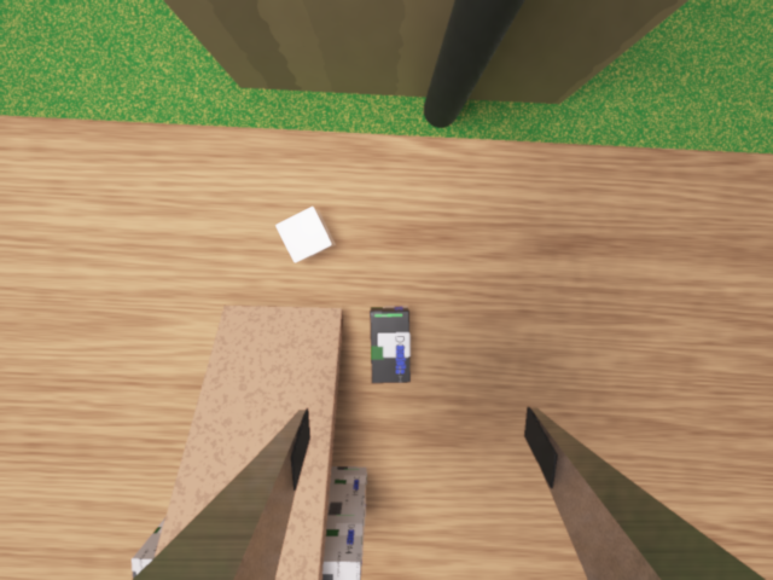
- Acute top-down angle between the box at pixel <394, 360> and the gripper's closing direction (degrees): 89°
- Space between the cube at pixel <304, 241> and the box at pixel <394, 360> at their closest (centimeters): 5.5 centimeters
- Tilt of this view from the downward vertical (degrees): 6°
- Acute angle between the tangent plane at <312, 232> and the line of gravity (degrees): 90°
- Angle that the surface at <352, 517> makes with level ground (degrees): 90°
